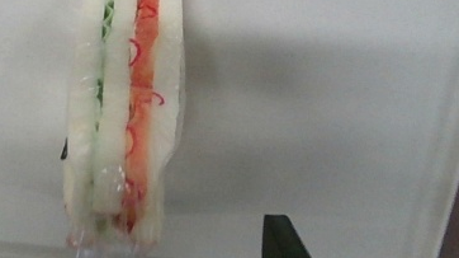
<question>Forward distance along the gripper's axis, fingertips to the tray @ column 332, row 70, in mm? Return JSON.</question>
<answer>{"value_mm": 126}</answer>
<question>how much left or right till im lined up with the tray
[mm] Return JSON. Positive means left.</question>
<answer>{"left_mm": -114}</answer>
<question>What vertical jog, in the gripper's frame, puts the fingertips in line with the tray, in mm? Return JSON. Use signs: + is down.</question>
<answer>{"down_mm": -28}</answer>
